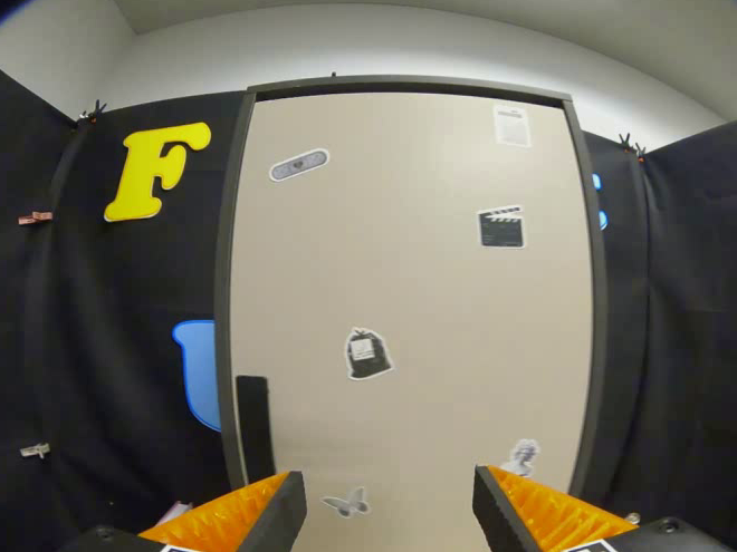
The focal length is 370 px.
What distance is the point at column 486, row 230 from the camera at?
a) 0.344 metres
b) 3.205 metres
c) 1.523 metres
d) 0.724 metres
a) 0.344 metres
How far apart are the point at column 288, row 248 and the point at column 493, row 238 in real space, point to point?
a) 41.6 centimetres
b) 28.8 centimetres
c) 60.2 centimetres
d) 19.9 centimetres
d) 19.9 centimetres
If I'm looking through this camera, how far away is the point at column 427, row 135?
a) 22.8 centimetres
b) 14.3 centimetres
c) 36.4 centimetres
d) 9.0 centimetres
c) 36.4 centimetres
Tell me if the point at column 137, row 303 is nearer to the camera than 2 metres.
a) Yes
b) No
a) Yes
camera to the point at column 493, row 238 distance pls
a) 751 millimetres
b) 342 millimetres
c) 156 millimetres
b) 342 millimetres
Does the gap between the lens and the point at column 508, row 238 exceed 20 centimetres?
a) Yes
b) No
a) Yes
